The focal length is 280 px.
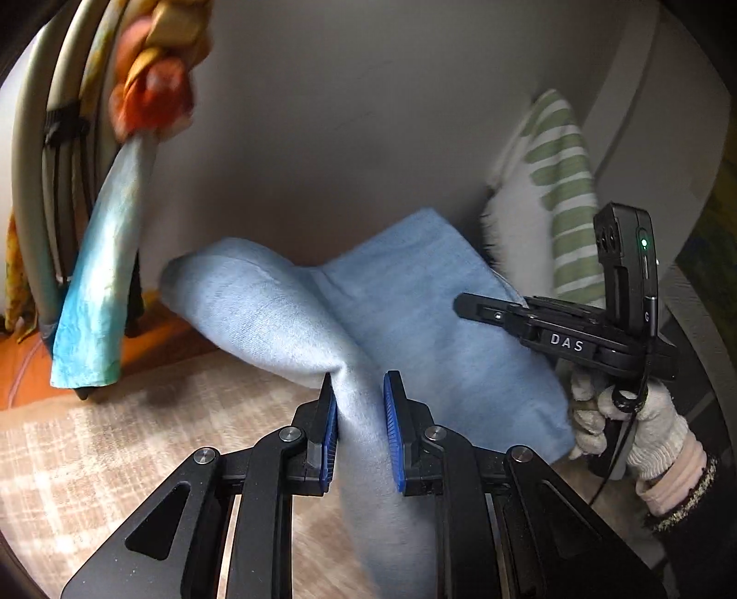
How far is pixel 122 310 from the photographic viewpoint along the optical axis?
8.2cm

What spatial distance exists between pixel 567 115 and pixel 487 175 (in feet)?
0.623

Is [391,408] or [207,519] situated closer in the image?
[207,519]

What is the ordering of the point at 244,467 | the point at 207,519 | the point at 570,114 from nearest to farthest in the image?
the point at 207,519, the point at 244,467, the point at 570,114

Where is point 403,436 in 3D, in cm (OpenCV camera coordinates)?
(1.1, 3.8, 7.6)

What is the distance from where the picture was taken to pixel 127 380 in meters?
0.122

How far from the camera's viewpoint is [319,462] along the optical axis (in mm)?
68

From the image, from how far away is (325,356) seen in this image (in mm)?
106

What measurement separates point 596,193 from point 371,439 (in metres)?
0.472

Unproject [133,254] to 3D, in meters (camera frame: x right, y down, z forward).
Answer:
(-0.089, -0.020, 0.082)

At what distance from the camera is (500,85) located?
243 mm

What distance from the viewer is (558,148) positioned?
312mm

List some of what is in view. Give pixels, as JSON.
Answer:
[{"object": "beige rug", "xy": [115, 443]}]

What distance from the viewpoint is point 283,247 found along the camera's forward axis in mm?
240

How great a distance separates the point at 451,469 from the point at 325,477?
33 millimetres

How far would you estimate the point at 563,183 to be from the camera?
1.083 feet

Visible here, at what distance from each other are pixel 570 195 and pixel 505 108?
0.541 ft

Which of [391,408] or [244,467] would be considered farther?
[391,408]
